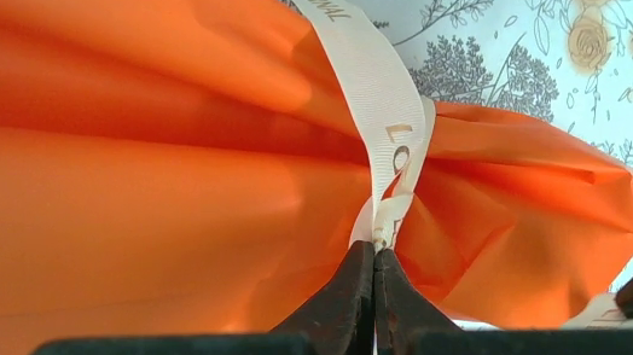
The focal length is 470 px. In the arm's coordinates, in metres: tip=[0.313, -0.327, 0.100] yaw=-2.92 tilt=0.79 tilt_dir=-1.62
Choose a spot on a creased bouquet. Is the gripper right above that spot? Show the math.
Creased bouquet: pixel (170, 172)
Where the gripper would land: (346, 228)
Gap right in the picture ~ -0.065 m
Gap up in the picture ~ 0.026 m
Picture right, in the arm's axes = (cos(yaw), sin(yaw)) = (cos(-2.92), sin(-2.92)) = (-0.976, -0.220)
Picture up, in the arm's axes = (-sin(yaw), cos(yaw)) = (0.220, -0.976)
Move = gap right * picture right + gap up * picture up = -0.065 * (-0.976, -0.220) + 0.026 * (0.220, -0.976) = (0.069, -0.011) m
New position = tip + move = (0.313, -0.327) + (0.069, -0.011) = (0.382, -0.338) m
Distance to move = sqrt(0.069**2 + (-0.011)**2) = 0.070 m
Lined up (within 0.02 m)? 0.070 >= 0.02, so no
